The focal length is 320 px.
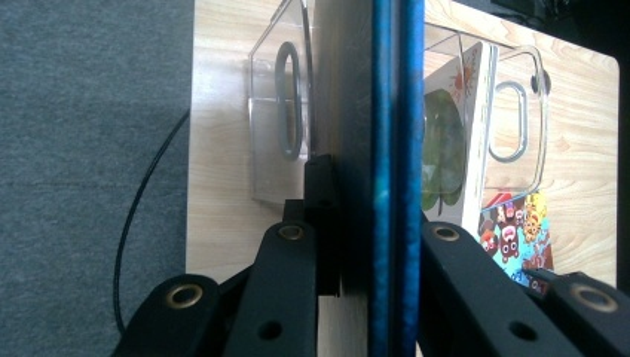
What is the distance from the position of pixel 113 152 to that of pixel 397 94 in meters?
0.947

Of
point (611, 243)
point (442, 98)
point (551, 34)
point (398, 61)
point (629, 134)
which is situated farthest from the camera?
point (551, 34)

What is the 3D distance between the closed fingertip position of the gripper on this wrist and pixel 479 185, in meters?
0.217

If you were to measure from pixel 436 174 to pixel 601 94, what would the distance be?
55.2 centimetres

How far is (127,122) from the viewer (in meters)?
0.850

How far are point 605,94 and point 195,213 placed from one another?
0.773 metres

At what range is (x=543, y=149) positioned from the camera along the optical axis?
29.6 centimetres

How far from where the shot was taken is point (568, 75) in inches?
22.51

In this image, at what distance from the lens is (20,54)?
2.496ft

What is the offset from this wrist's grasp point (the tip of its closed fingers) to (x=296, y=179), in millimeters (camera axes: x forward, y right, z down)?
(240, -30, -1)

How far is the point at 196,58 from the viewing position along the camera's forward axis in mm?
311

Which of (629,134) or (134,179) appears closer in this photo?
(134,179)

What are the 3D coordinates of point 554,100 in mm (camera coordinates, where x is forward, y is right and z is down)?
(555, 417, -136)

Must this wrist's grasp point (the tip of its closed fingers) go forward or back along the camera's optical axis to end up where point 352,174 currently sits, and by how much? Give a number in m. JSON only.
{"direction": "back", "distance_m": 0.034}

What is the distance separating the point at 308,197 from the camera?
0.091m

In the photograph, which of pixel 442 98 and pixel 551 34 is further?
pixel 551 34

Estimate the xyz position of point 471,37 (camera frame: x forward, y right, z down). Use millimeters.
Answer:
(291, 142, -128)

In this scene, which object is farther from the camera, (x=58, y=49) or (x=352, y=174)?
(x=58, y=49)

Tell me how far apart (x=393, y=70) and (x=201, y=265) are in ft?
0.982

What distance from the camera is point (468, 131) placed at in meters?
0.288

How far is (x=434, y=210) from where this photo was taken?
0.324 meters

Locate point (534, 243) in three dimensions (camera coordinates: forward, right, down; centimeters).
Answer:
(49.7, 34.0, 10.0)

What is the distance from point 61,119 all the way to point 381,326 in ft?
3.233

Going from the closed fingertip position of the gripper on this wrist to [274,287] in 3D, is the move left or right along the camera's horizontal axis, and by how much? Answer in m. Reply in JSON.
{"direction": "left", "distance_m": 0.017}

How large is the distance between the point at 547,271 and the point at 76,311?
3.382ft

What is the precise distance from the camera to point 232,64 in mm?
324

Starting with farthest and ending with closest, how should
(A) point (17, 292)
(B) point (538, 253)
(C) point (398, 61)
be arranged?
(A) point (17, 292)
(B) point (538, 253)
(C) point (398, 61)
